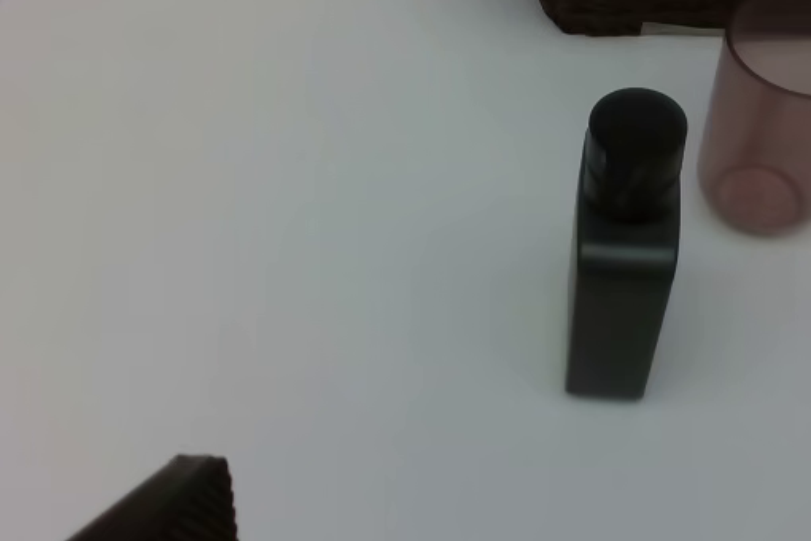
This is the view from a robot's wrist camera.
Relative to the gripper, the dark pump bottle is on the right.
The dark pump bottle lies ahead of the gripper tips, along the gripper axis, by 18.5 centimeters.
